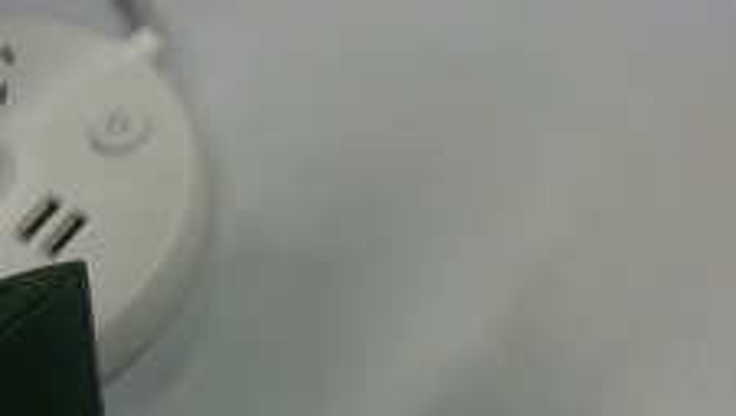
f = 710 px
Q: how far is it the pale tabletop at [600, 116] to the point at [682, 162]
Use cm.
A: 3.0 centimetres.
Q: checking depth order, the point at [152, 63] or the point at [21, 404] nearer the camera?
A: The point at [21, 404].
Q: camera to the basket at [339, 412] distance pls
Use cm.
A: Not visible.
Q: As seen in the photo, which lies farther from the camera: the point at [400, 244] or the point at [181, 201]?
A: The point at [400, 244].
